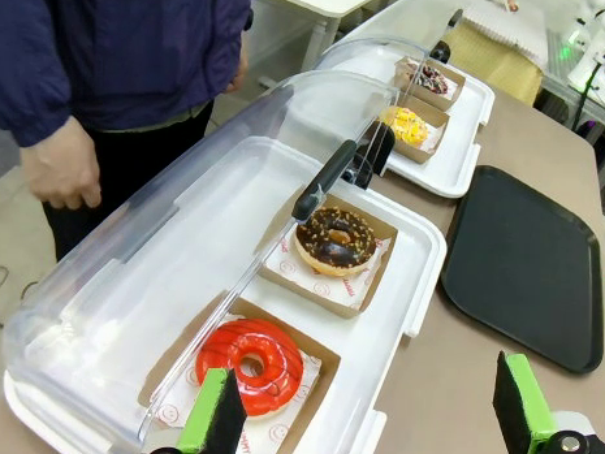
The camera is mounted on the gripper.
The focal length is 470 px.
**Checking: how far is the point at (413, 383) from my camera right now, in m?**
The depth is 0.459 metres.

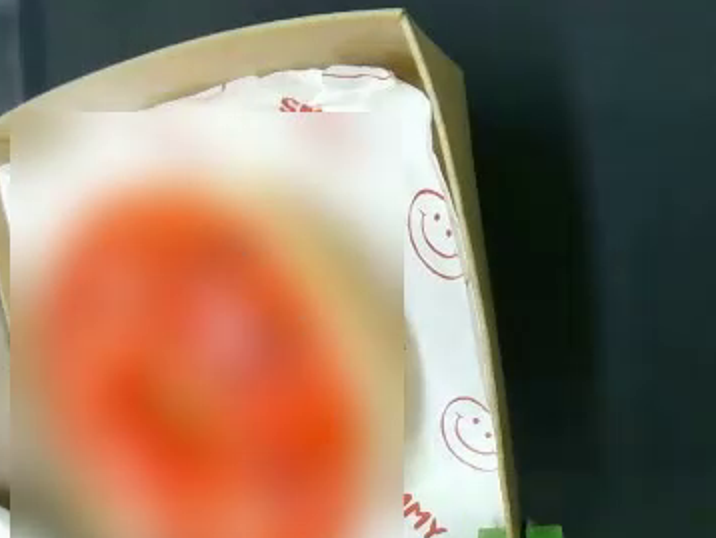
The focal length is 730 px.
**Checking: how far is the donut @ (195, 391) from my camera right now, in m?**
The depth is 0.147 metres.

